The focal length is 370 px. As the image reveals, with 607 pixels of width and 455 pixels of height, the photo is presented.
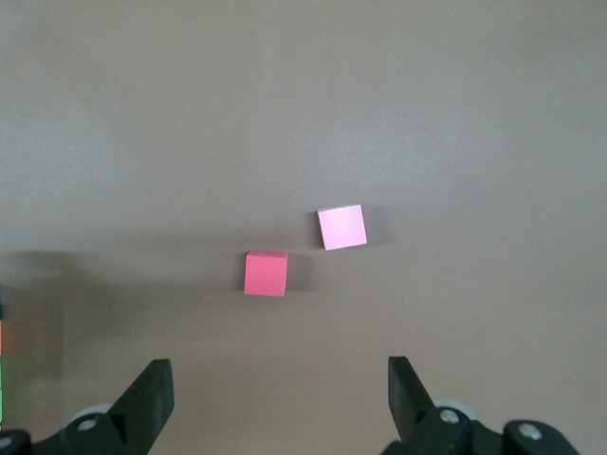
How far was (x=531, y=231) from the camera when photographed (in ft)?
1.96

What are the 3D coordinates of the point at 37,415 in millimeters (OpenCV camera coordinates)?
(-471, 328, 639)

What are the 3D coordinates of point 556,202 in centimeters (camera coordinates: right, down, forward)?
(40.8, -4.3, 59.3)

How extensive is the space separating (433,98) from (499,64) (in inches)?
4.48

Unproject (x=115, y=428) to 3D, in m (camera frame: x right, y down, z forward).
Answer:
(-0.054, 0.057, 0.104)

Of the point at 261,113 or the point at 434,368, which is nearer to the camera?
the point at 261,113

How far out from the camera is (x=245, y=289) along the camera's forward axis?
24.18 inches

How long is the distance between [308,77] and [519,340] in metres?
0.56

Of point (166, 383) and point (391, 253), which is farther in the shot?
point (391, 253)

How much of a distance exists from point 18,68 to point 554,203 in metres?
0.89

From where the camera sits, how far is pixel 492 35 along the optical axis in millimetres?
569

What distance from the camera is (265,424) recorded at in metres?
0.64

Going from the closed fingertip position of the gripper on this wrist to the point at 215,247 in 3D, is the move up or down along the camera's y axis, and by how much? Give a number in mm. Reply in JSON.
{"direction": "up", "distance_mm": 29}

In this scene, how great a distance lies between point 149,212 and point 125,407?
0.54 m

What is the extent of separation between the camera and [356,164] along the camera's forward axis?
0.59 metres

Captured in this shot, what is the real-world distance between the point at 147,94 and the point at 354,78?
0.33 meters

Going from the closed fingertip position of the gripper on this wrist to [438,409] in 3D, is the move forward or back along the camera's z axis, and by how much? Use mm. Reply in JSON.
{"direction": "back", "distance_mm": 54}

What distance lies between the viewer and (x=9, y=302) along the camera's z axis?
0.62 metres

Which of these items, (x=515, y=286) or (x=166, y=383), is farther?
(x=515, y=286)

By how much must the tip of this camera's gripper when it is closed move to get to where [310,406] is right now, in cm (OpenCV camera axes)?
(1.9, 24.8, 47.0)

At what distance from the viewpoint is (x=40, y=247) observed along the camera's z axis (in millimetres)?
611

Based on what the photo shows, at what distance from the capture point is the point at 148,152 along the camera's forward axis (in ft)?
1.95

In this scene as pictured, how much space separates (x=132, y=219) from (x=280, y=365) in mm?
349

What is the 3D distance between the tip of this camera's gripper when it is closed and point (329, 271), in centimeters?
44.9

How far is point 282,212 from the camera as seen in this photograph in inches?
23.66
